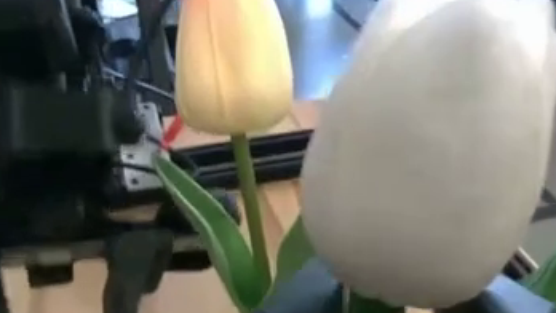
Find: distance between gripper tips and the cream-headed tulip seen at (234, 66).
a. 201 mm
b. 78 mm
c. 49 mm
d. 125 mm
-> b
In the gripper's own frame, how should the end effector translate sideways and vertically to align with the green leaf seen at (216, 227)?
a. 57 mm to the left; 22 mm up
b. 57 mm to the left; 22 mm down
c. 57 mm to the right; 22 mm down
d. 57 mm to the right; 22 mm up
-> b
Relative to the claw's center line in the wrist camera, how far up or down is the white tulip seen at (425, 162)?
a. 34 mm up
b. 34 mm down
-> a
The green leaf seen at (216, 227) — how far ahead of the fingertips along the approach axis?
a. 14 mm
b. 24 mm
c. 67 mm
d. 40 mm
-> c
